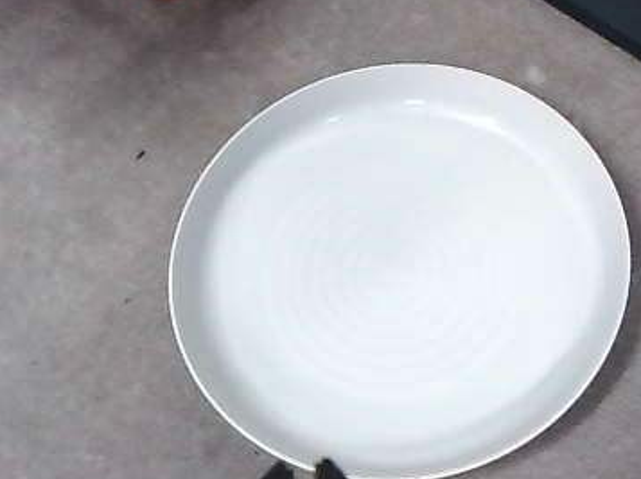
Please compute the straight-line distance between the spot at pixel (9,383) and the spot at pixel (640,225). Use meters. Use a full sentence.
The spot at pixel (9,383) and the spot at pixel (640,225) sit about 0.278 m from each other.
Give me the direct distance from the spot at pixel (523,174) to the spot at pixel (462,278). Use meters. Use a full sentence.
distance from the spot at pixel (523,174) to the spot at pixel (462,278) is roughly 0.054 m
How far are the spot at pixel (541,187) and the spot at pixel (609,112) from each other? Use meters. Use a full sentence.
The distance from the spot at pixel (541,187) to the spot at pixel (609,112) is 0.048 m.
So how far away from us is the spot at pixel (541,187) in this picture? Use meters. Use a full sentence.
The spot at pixel (541,187) lies at roughly 0.344 m from the camera.
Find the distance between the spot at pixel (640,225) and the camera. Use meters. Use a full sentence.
Looking through the camera, the spot at pixel (640,225) is about 0.333 m away.
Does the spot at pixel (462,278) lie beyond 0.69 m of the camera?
Nope.
